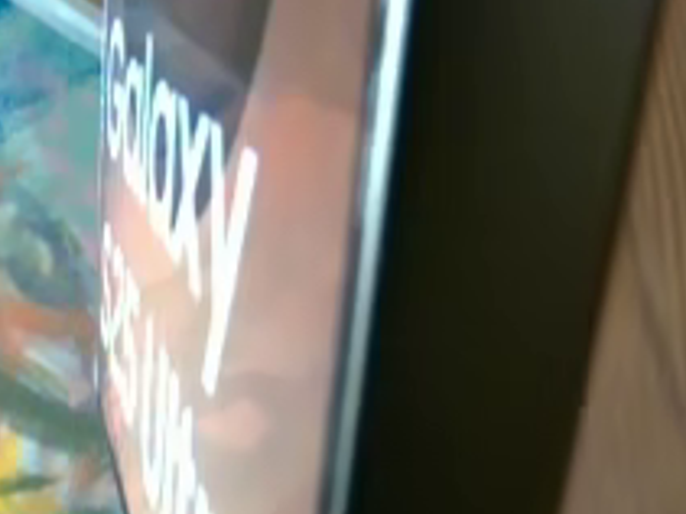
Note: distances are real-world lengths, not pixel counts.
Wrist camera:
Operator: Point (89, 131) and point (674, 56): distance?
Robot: 20.6 in
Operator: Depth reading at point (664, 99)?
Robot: 21.4 in
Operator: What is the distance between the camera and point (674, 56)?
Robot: 21.9 in
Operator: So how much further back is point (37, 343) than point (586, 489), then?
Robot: 25.8 in
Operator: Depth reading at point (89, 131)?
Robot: 36.0 in
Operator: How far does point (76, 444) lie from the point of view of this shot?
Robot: 45.8 in
